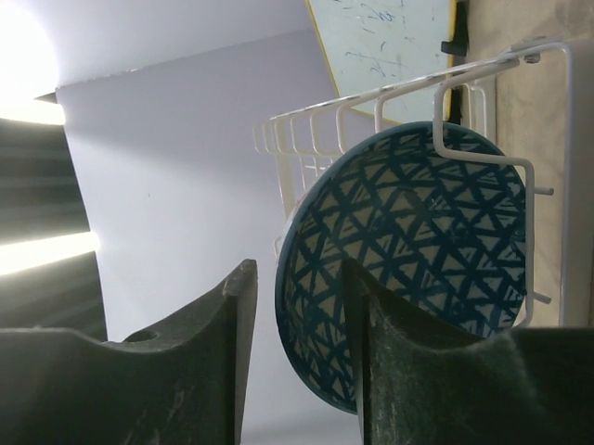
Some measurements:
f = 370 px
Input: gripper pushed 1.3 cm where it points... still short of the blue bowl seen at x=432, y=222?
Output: yes
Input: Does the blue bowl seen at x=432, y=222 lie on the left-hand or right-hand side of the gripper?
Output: right
